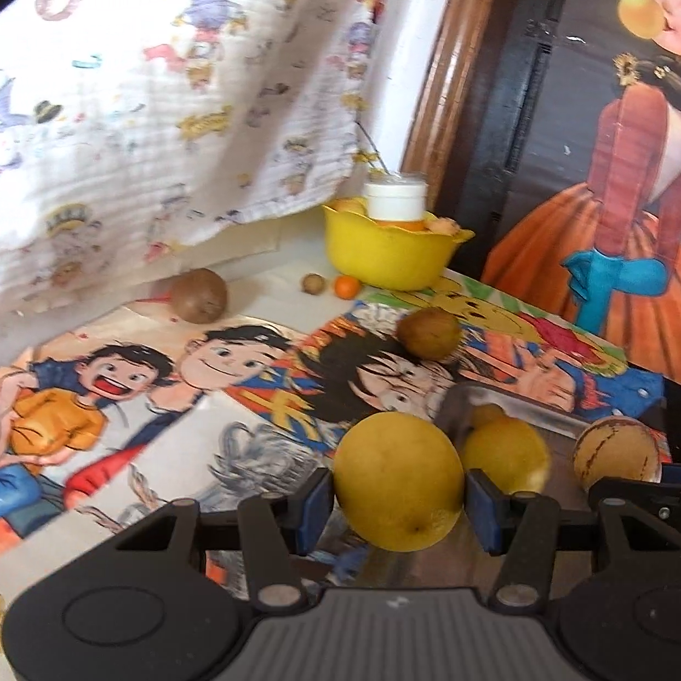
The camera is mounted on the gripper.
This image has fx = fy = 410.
> If the kiwi and the white-capped jar swapped places, which way would the kiwi have to move across the image, right or left?
Right.
> Suppose both were swapped for identical balls at the same spots. Which ball would appear larger, the kiwi or the tiny orange located at <346, 286>?
The kiwi.
> A robot computes the horizontal offset from the yellow lemon to the white-capped jar in image pixels, with x increasing rightward. Is that offset positive or negative?
Negative.
> From the camera's view, to catch the yellow lemon before it topples sideways into the tiny orange located at <346, 286>, put the support on its left or right side?
Left.
> If you removed whichever of the yellow round fruit located at <399, 480> or the kiwi is further right in the image, which would remain?
The kiwi.
> If this photo were mirrored by mistake, on which side of the small nut located at <313, 284> would the brown fruit located at <429, 333> appear, left or right?
Left.
